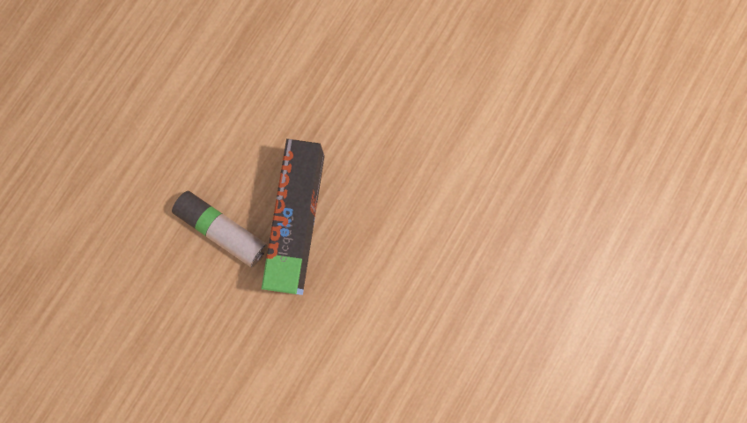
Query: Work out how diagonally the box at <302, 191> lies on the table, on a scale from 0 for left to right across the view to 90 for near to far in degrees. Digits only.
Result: 82
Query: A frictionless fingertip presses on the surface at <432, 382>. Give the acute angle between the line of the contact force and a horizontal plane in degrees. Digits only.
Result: 90
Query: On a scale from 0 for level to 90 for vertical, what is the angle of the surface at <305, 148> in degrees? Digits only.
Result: 0
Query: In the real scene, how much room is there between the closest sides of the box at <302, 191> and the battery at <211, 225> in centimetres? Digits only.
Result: 0.4
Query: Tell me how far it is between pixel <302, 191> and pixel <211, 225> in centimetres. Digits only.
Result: 5.1
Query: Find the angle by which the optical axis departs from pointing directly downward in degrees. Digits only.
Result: 8
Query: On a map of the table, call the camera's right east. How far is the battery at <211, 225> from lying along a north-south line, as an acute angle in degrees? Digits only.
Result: 57
